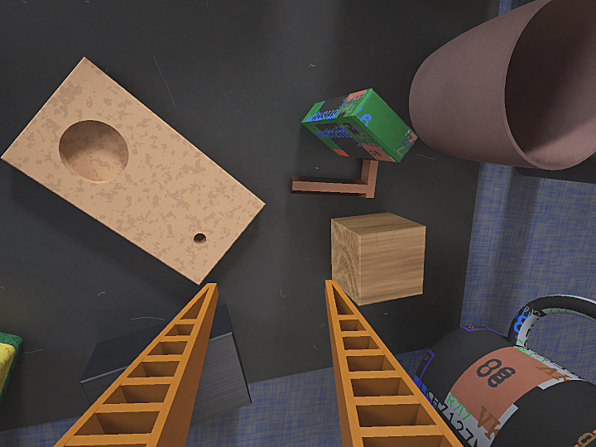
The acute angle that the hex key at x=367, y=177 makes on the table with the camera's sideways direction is 5 degrees.
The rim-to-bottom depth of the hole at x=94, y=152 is 0.6 centimetres.
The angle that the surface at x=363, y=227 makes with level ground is 90 degrees.
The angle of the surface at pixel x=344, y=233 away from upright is 0 degrees.
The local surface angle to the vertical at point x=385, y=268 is 90 degrees.
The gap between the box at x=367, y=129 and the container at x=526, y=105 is 3.0 centimetres.
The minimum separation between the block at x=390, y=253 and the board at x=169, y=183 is 3.7 centimetres.
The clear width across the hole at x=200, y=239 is 0.5 centimetres.
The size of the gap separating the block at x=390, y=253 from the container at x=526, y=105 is 3.7 centimetres.
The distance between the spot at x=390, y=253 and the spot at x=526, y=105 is 10.6 centimetres.
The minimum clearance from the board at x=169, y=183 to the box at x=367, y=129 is 4.0 centimetres.
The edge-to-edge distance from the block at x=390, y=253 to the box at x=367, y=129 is 3.2 centimetres.
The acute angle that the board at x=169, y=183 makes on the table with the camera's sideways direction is 41 degrees.
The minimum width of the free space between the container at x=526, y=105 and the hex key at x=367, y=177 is 2.6 centimetres.
